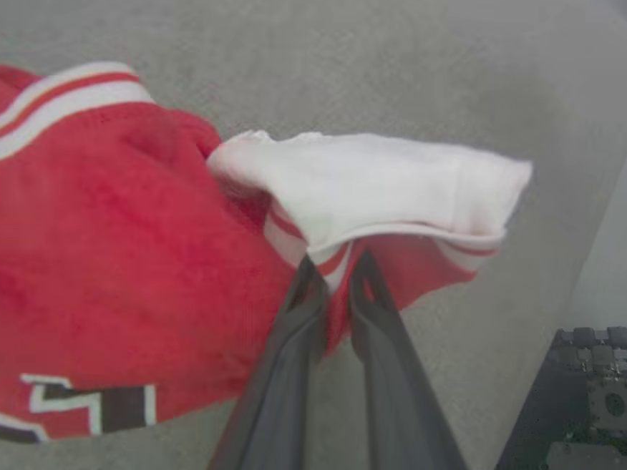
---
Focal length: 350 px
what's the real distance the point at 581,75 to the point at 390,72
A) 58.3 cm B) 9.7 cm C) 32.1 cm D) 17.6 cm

D)

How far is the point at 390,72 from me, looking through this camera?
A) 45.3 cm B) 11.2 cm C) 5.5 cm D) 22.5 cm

D)

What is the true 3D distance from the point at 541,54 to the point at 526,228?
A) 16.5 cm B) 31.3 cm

A)

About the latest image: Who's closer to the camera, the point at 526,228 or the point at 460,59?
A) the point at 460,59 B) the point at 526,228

B)

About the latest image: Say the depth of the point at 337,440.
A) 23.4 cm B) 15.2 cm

B)

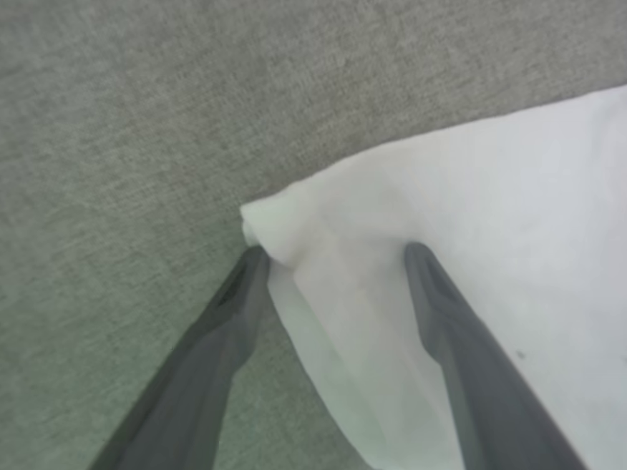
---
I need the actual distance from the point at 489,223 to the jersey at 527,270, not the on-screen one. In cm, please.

2.0 cm

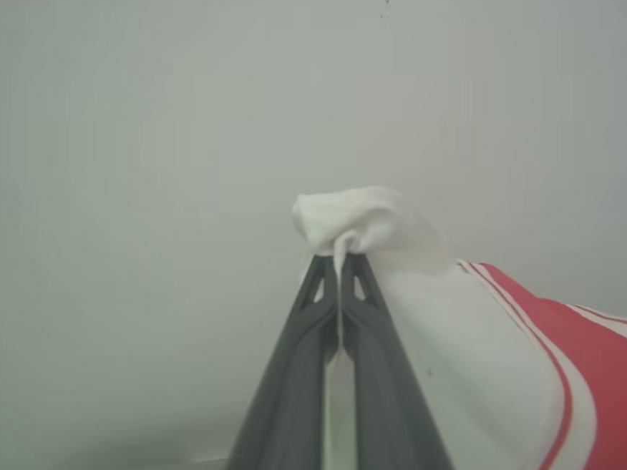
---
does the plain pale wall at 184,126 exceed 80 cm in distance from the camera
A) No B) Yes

A)

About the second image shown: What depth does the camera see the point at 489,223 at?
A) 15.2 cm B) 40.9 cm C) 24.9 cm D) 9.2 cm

D)

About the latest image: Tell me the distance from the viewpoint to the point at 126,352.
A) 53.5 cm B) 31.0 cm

A)

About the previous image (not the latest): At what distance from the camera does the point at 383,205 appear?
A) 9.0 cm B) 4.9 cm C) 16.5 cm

A)

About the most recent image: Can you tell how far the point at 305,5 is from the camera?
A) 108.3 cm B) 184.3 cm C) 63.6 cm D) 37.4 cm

D)

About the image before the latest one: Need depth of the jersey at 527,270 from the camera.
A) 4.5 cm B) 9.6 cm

B)

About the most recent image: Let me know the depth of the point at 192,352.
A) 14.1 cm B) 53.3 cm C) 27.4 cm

B)

